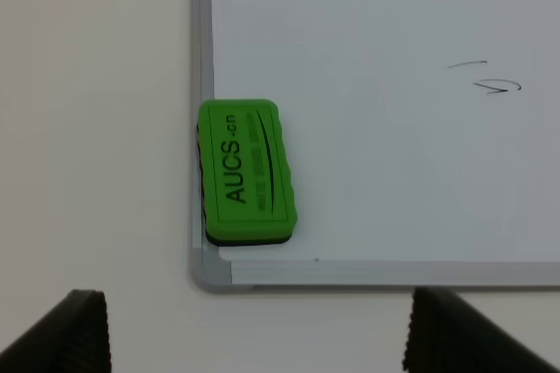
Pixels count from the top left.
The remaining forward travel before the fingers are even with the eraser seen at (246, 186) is 24.4 cm.
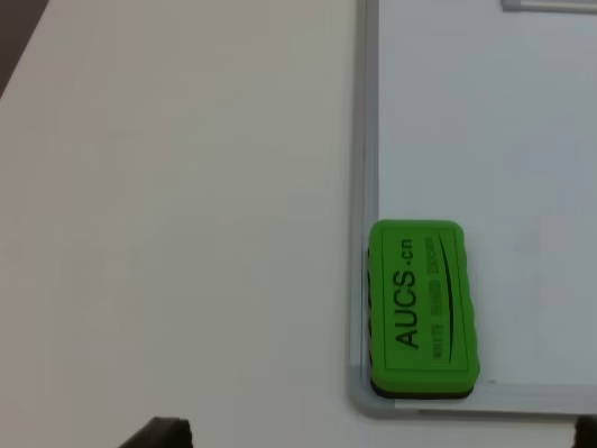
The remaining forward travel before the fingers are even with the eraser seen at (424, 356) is 22.1 cm.
